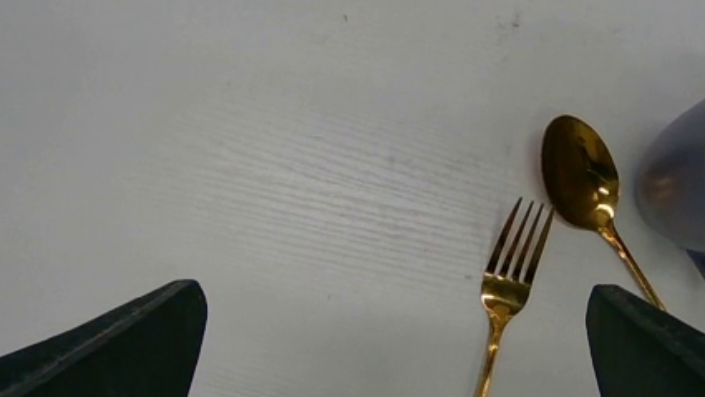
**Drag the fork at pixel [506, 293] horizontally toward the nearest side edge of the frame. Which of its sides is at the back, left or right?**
Left

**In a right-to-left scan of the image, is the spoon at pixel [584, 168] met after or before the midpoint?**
Before

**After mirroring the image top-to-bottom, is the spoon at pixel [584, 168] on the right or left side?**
Right

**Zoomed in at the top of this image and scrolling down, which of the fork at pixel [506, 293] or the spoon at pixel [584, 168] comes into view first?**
The spoon

